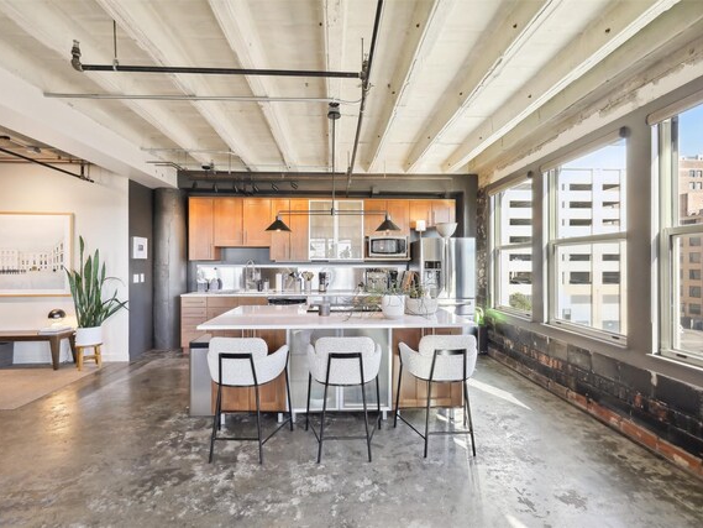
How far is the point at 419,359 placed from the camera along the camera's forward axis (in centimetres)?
253

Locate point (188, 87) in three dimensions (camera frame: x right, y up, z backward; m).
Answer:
(-1.38, 1.49, -2.78)

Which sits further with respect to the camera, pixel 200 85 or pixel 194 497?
pixel 200 85

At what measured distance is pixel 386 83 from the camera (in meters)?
2.98

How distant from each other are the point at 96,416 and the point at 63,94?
287 centimetres

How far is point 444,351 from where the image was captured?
8.11ft

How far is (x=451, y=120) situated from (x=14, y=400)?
17.7 ft

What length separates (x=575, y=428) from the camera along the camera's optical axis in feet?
9.56

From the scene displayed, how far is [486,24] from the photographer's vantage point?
2283mm

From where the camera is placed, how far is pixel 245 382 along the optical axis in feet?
7.83

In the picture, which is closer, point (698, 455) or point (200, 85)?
point (698, 455)

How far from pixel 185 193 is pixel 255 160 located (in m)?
1.54

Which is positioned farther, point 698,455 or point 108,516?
point 698,455

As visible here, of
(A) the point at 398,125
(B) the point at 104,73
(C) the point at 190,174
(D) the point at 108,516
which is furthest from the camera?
(C) the point at 190,174

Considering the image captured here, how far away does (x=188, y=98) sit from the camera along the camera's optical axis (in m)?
2.79

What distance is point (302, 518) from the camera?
6.13 feet

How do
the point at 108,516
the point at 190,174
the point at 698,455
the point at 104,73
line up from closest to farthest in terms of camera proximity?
1. the point at 108,516
2. the point at 698,455
3. the point at 104,73
4. the point at 190,174

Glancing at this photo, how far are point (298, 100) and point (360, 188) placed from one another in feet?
10.4

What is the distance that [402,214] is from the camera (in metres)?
5.83

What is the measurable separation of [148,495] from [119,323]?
3.64m

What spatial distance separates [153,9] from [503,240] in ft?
15.9

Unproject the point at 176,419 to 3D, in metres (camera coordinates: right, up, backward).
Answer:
(-1.62, -1.43, -3.03)

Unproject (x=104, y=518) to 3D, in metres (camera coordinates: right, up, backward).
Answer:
(-1.40, -1.44, -1.86)
